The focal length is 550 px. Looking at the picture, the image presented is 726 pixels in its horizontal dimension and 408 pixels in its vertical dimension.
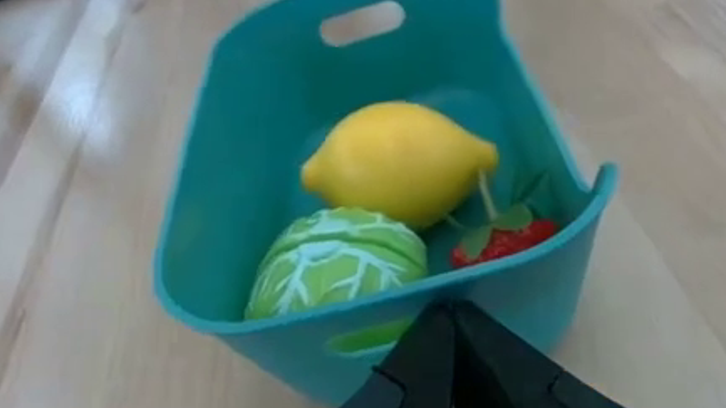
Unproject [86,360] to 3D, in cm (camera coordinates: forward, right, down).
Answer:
(18.9, -9.5, 5.4)

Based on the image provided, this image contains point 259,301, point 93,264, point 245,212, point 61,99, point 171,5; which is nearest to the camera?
point 259,301

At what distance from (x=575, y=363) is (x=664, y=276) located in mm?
37

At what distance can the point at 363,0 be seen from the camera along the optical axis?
0.697ft

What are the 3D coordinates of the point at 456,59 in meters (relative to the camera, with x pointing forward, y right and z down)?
(0.218, 0.038, -0.058)

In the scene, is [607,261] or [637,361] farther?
[607,261]

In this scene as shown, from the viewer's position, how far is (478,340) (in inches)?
3.27

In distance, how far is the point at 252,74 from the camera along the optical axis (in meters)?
0.215

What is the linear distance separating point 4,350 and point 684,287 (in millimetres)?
231

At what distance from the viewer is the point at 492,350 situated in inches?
3.08

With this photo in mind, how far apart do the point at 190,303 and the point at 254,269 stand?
0.140 ft

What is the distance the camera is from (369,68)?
228mm

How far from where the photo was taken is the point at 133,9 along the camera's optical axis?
1.325 ft

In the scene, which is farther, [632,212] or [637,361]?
[632,212]

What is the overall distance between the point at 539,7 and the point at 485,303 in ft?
0.637

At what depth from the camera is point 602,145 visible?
18.5 cm

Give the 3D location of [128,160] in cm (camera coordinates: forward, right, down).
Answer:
(26.8, -11.2, -2.1)

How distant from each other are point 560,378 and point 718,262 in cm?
10.5

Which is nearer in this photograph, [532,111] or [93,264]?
[532,111]

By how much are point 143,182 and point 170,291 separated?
132mm

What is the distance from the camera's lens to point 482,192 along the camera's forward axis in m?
0.178

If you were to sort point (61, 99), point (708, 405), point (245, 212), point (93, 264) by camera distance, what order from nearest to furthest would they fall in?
point (708, 405) → point (245, 212) → point (93, 264) → point (61, 99)

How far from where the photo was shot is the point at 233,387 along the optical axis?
0.163 meters
